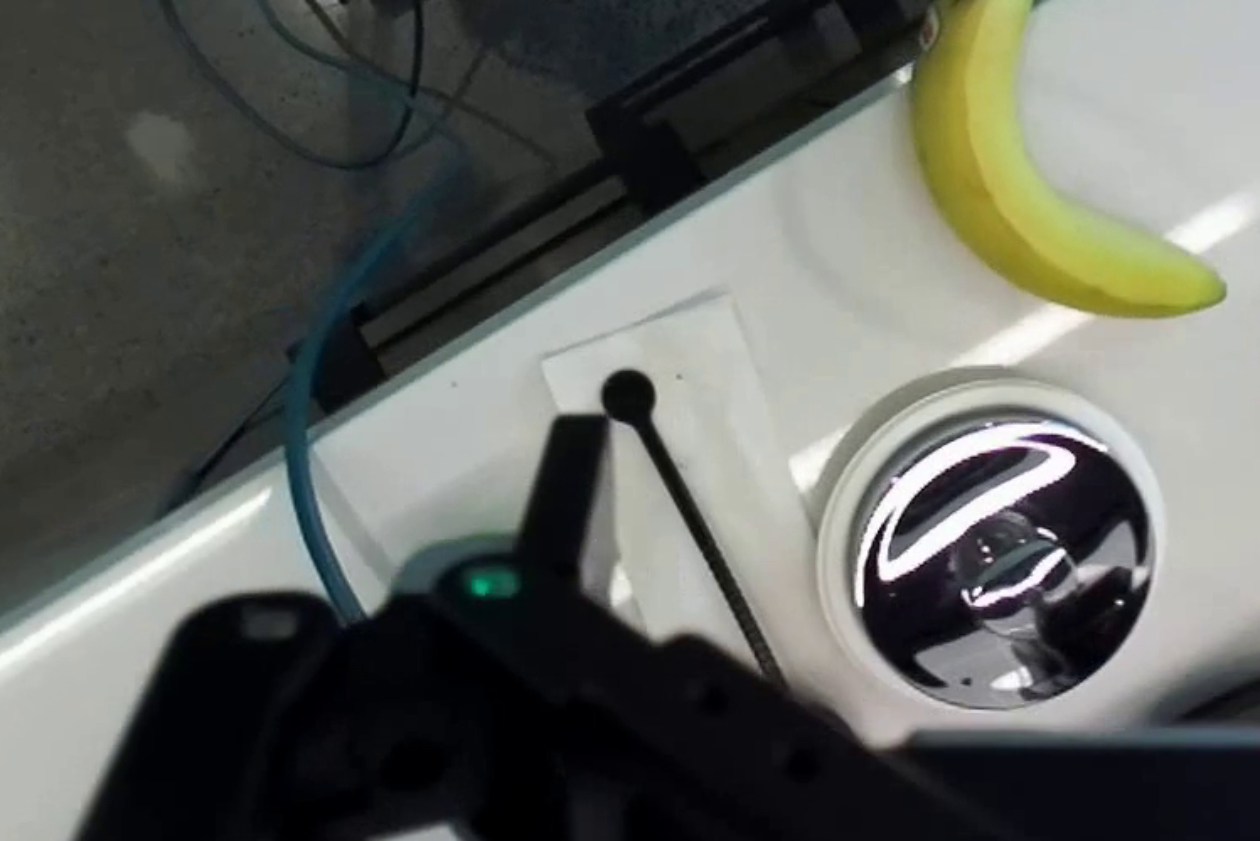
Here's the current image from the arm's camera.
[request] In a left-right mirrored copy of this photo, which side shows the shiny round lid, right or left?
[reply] left
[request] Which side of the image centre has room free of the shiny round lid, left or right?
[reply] left
